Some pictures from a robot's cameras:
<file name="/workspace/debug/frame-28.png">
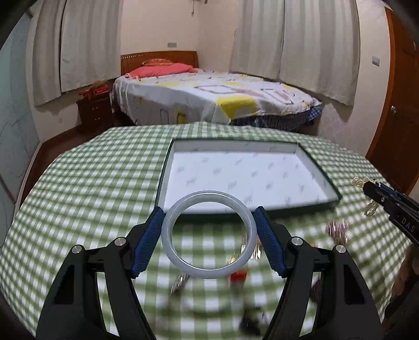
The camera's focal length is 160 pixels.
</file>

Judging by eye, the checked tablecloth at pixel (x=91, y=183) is 27.8 cm from the camera.
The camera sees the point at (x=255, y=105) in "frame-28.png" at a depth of 65.5 cm.
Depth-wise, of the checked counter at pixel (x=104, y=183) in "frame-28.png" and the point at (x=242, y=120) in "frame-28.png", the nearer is the checked counter at pixel (x=104, y=183) in "frame-28.png".
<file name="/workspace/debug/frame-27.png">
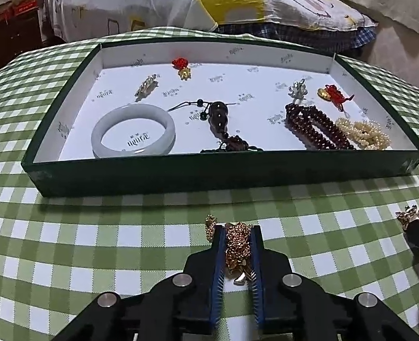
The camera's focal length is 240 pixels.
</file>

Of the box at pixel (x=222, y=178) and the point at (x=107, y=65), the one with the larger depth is the point at (x=107, y=65).
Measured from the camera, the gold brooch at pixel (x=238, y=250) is 12.3 cm away.
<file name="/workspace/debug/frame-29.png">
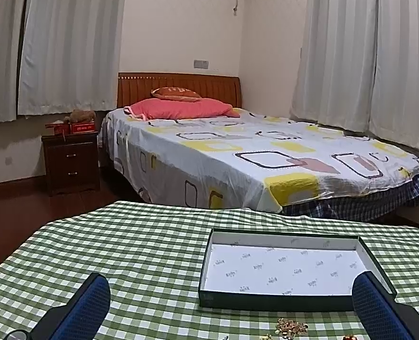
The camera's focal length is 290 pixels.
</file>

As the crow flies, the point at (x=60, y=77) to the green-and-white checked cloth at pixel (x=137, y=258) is 219.4 cm.
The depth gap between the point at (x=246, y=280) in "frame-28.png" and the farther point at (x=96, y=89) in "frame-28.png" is 129.5 cm.
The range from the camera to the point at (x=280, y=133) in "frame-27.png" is 20.5 cm.
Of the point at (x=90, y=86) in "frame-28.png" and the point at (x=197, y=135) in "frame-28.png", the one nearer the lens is the point at (x=197, y=135) in "frame-28.png".
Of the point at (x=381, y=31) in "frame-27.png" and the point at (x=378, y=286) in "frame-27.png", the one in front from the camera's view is the point at (x=378, y=286) in "frame-27.png".
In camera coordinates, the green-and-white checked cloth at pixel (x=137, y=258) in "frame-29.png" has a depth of 54.2 cm.
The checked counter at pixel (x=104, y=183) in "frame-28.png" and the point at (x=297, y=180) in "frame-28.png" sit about 40.9 cm from each other.
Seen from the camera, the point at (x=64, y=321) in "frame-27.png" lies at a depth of 9.6 cm.
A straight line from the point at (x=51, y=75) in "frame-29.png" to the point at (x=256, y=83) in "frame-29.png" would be 201.4 cm long.
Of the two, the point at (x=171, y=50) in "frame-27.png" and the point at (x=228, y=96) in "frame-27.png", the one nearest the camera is the point at (x=228, y=96) in "frame-27.png".
